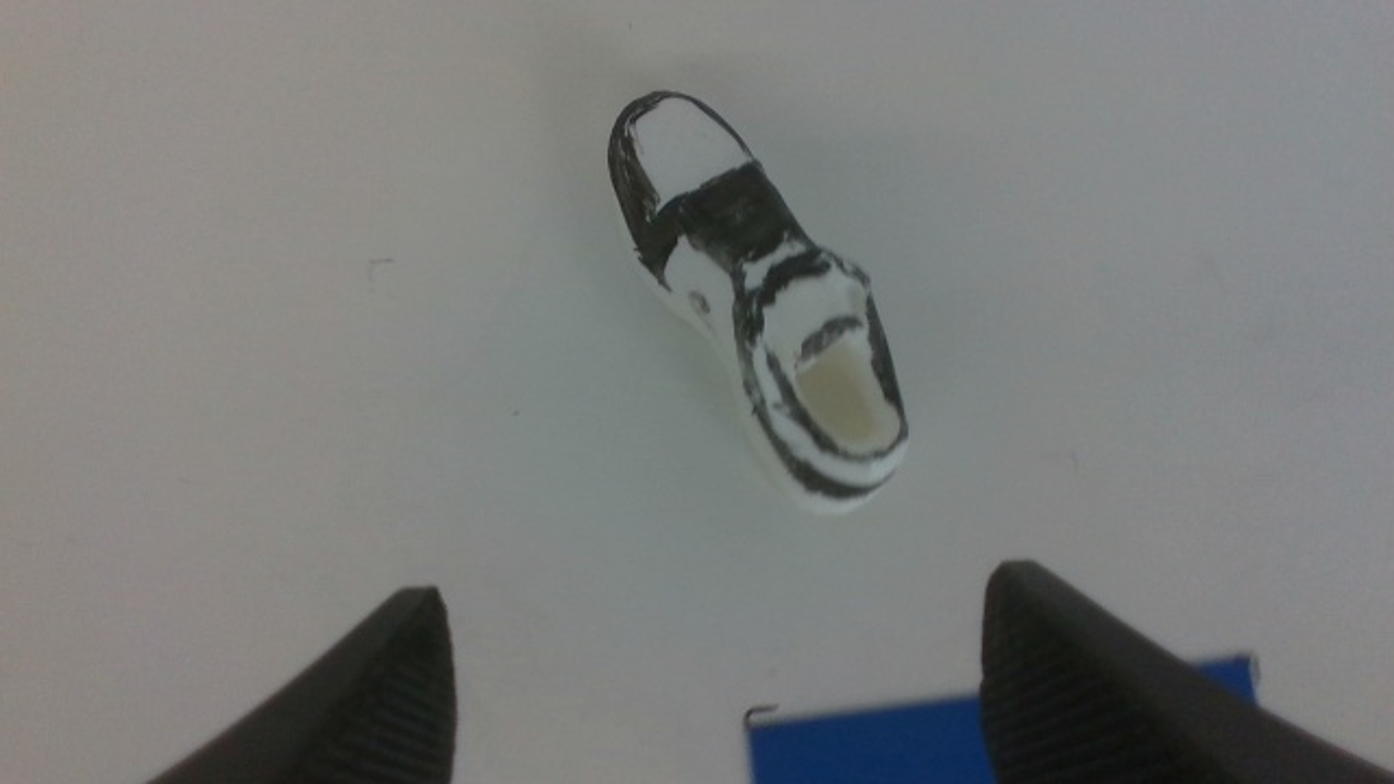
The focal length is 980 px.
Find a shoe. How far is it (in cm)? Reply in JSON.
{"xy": [761, 305], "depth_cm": 30.8}
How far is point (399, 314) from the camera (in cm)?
35.7
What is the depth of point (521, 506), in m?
0.351
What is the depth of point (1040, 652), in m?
0.103
